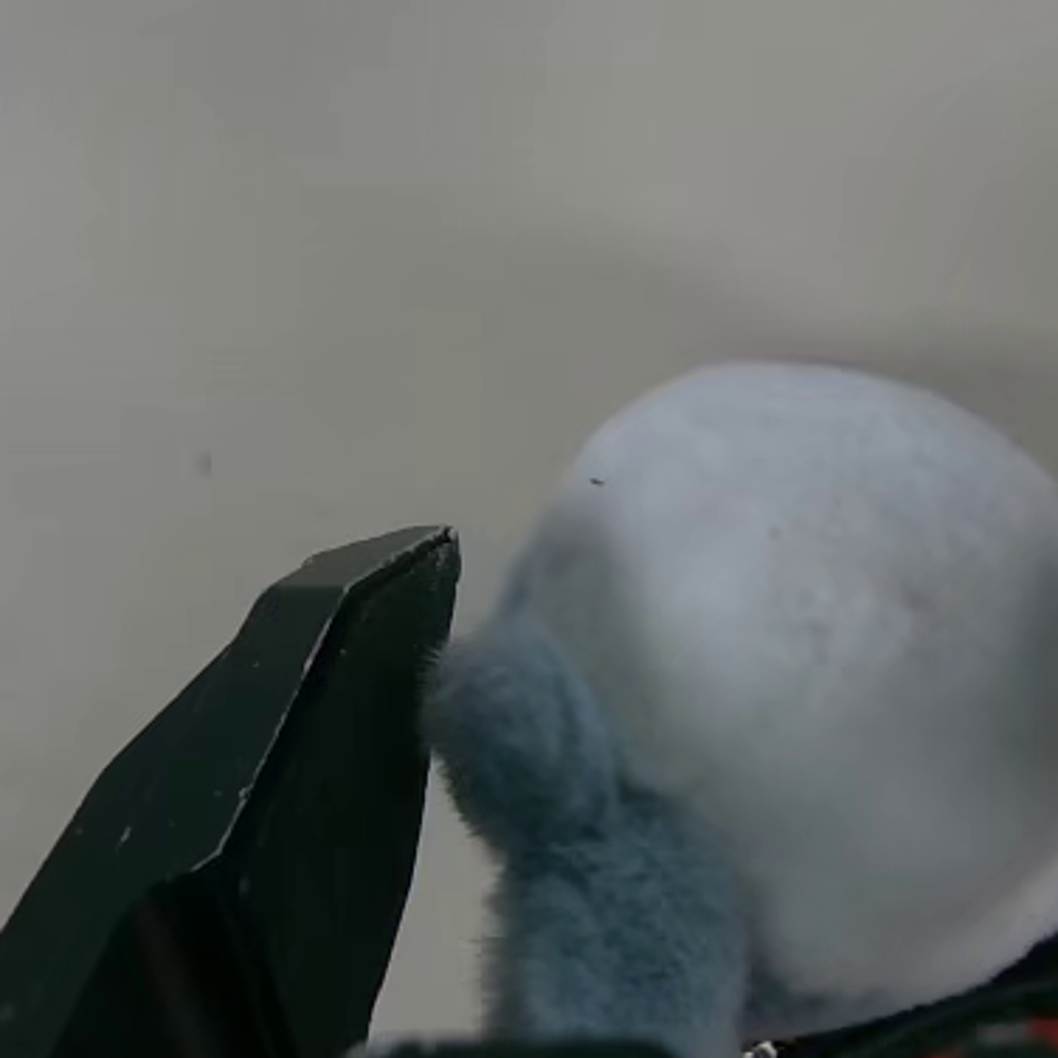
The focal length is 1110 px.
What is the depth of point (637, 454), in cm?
10.1
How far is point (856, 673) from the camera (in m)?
0.095
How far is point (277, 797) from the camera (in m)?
0.062
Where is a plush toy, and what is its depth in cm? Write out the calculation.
Position in the image: (783, 730)
Opposite edges: (708, 368), (841, 1022)
Size in the image = √((841 − 708)² + (1022 − 368)²) = 667 px
Real size ≈ 6.0 cm
Distance from the camera = focal length × real size / size in the image = 1110 × 6.0 / 667 = 10.0 cm
